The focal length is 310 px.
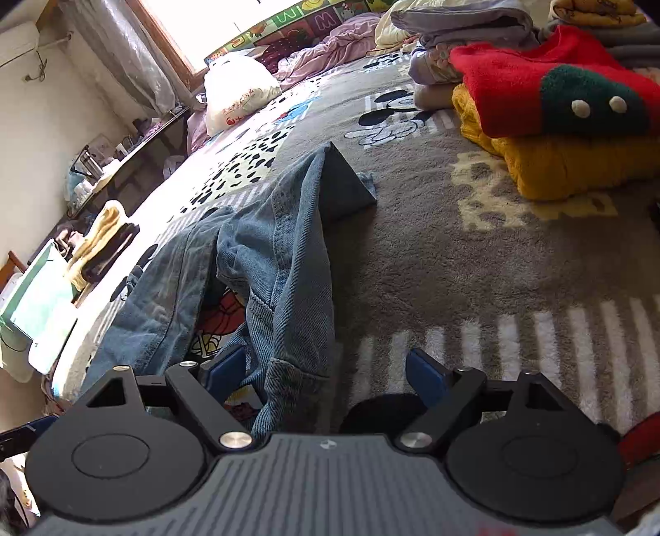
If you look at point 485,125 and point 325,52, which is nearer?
point 485,125

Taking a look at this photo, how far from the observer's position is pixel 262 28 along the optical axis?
1.27m

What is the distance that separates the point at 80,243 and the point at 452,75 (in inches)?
36.11

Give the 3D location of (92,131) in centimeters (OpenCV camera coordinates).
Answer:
(-174.0, -109.2, 158.6)

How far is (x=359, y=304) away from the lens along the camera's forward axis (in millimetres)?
226

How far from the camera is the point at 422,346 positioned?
0.597 feet

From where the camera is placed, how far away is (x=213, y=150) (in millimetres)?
954

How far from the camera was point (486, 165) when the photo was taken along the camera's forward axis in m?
0.26

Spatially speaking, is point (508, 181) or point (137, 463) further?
point (508, 181)

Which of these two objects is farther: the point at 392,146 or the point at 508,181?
the point at 392,146

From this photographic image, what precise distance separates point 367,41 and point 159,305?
1.32m

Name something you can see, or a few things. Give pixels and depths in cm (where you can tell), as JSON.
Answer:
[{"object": "white bag", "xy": [234, 90], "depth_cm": 107.1}, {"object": "denim sleeve", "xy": [288, 264]}, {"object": "blanket", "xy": [433, 256], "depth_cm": 22.0}, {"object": "red sweater", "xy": [536, 90], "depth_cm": 14.2}, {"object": "pink quilt", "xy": [325, 54], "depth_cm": 108.2}, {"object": "yellow sweater", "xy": [578, 164], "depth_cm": 16.0}]

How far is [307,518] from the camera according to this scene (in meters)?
0.04

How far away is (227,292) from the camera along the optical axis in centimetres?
28.2

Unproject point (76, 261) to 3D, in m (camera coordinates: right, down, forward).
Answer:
(-0.680, -0.046, 0.633)

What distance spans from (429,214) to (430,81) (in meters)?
0.25

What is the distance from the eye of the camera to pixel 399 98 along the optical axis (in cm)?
48.0

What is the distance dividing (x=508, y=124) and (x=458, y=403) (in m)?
0.19
